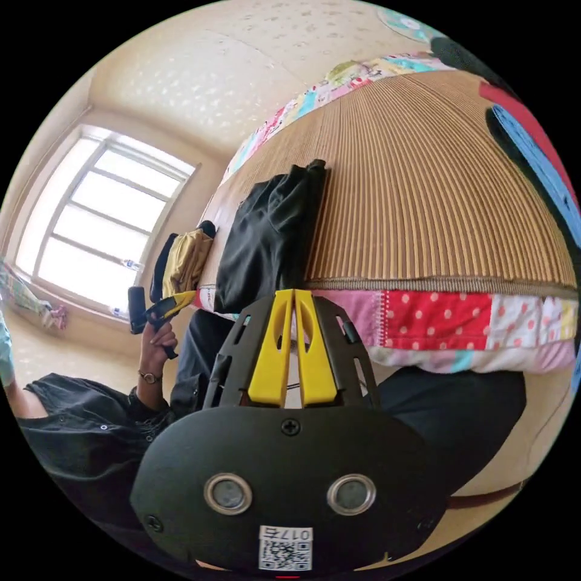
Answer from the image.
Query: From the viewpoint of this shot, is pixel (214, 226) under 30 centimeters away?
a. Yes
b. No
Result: b
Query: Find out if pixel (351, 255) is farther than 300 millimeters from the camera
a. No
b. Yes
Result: a
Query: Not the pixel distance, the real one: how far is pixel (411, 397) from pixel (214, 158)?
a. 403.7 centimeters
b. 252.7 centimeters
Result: b
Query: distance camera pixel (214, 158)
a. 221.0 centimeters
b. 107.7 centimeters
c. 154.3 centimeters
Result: c
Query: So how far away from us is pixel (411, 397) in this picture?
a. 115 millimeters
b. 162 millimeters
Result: b
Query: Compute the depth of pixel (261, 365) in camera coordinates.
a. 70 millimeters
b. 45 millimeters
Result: a
